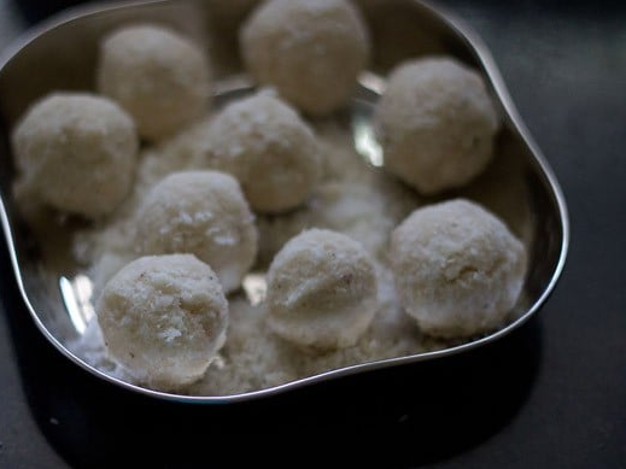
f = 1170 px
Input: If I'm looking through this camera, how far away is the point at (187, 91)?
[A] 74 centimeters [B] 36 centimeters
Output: [B]
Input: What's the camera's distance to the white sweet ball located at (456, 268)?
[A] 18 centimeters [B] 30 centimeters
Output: [B]
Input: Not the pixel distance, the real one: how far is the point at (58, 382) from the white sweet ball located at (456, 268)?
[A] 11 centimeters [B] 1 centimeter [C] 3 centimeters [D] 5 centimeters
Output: [A]
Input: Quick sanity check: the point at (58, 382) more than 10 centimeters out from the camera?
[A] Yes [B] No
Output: [A]
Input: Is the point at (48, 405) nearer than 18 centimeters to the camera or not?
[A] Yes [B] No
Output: [B]
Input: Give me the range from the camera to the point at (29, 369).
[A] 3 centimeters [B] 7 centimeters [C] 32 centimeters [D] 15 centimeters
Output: [C]
